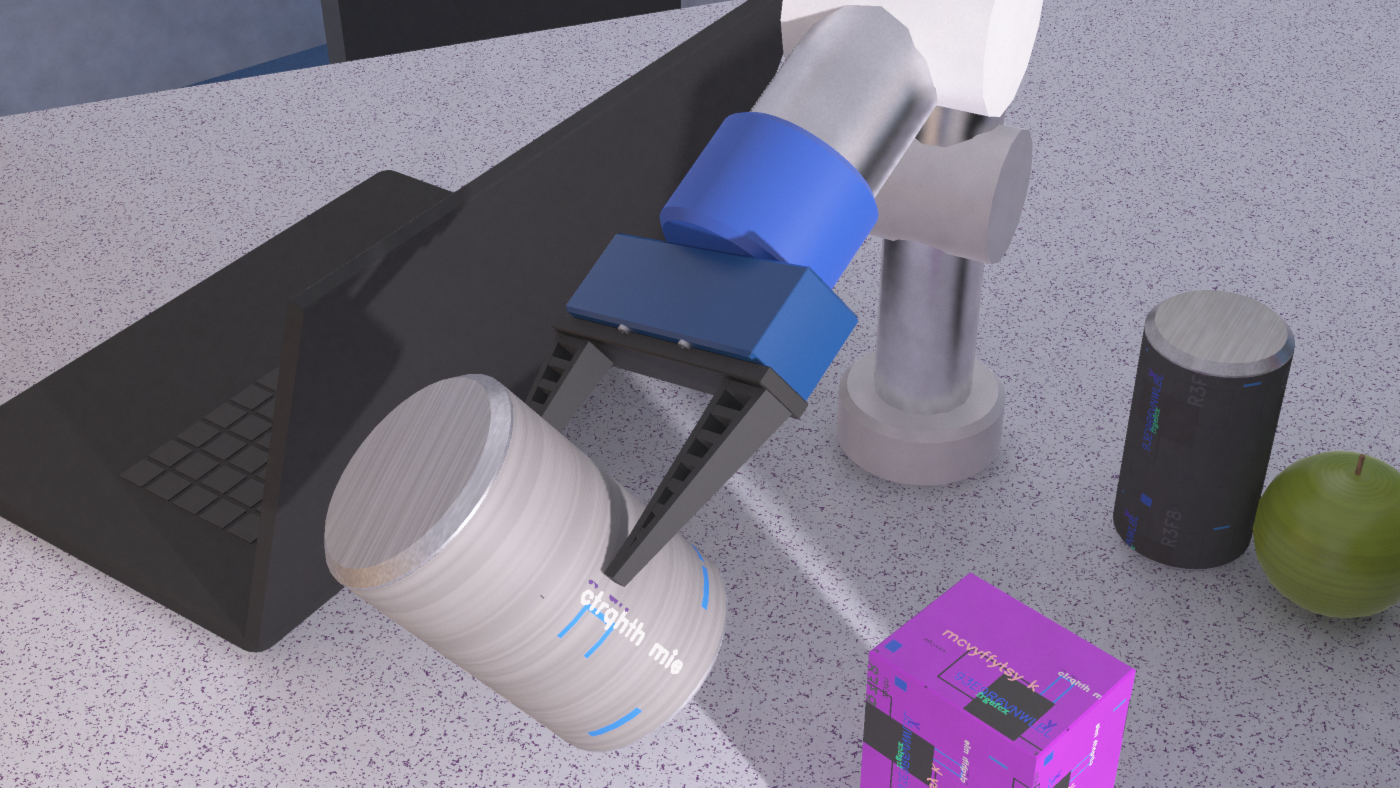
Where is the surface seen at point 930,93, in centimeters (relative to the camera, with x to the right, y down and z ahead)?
(7.5, -9.7, 59.0)

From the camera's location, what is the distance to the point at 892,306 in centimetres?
88.2

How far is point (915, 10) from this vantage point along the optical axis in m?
0.578

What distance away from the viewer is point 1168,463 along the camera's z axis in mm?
831

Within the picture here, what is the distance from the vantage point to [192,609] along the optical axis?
83.6 centimetres

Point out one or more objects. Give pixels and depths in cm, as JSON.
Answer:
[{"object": "laptop", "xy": [366, 337], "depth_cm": 72.0}]

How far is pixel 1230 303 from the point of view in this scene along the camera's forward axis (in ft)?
2.727

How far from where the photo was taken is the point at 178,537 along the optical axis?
874mm

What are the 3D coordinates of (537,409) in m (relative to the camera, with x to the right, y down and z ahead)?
(-0.054, 0.005, 0.601)

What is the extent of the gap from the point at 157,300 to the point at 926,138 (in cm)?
48.3

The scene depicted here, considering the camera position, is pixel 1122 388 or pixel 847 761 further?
pixel 1122 388

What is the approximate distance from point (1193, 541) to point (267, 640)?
429 mm

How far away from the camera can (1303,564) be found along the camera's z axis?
807 mm

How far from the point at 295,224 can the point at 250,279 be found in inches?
2.47

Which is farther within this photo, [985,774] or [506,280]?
[506,280]

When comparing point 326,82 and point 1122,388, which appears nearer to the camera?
point 1122,388

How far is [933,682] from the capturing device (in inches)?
24.89

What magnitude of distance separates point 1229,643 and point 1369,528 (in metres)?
0.082
